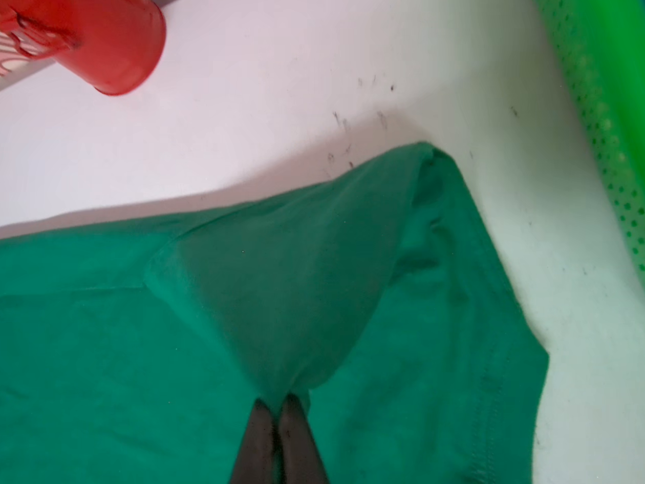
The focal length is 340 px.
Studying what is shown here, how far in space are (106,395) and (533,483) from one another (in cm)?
27.6

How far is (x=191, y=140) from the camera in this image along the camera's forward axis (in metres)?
0.263

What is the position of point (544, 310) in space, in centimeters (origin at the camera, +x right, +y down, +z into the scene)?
(11.5, 3.3, 20.5)

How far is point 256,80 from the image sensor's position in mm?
257

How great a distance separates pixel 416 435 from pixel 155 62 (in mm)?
326

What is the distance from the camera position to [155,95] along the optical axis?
0.276 m

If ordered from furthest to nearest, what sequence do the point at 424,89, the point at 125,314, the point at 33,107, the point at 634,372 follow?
the point at 33,107, the point at 125,314, the point at 424,89, the point at 634,372

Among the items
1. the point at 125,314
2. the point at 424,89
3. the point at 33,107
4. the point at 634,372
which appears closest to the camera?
the point at 634,372

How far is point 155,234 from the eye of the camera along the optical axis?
243 mm

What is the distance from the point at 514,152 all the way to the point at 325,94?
123mm

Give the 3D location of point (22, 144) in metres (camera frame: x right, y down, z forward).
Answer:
(-0.308, -0.094, 0.308)

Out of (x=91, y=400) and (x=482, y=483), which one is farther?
(x=91, y=400)

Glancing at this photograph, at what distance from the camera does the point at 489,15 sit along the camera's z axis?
22.5 cm

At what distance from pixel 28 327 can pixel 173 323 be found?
0.153 metres

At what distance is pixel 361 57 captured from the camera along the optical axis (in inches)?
9.45

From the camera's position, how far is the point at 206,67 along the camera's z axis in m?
0.268

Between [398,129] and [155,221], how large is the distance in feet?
0.626

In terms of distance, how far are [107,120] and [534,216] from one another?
33.4 cm

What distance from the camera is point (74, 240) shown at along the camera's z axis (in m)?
0.258

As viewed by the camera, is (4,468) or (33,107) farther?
(33,107)

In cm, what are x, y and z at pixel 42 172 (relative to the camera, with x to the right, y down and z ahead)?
(-27.4, -6.4, 29.8)

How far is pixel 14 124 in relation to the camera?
0.315 metres
